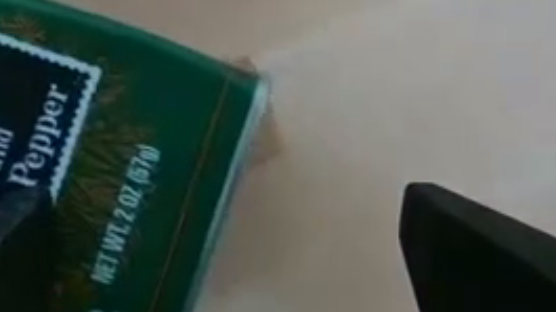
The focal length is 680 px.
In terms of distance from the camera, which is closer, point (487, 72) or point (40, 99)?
point (40, 99)

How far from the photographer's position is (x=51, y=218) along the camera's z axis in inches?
4.02

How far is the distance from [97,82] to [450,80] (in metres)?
0.079

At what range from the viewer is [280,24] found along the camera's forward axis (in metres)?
0.143

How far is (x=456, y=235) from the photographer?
9.6 centimetres

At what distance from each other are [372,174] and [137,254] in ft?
0.194

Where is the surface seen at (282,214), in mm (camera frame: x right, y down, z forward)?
(0, 12, 144)

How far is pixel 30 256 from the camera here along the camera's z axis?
0.296ft

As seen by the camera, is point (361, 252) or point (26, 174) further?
point (361, 252)

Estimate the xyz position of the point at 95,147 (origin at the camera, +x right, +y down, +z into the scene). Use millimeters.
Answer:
(-29, -1, 106)

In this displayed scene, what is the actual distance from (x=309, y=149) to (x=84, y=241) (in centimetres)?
5.6

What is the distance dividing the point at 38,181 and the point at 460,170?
8.9 cm

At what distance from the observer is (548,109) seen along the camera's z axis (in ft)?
0.511

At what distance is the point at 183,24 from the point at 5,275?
2.86 inches

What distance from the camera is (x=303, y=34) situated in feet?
0.472

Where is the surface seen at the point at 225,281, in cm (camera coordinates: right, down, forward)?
(-1.1, 2.6, 14.2)

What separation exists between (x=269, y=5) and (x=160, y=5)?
0.023 meters

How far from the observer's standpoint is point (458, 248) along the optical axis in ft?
0.314

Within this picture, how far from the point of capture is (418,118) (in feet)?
0.491

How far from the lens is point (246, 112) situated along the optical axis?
110 millimetres
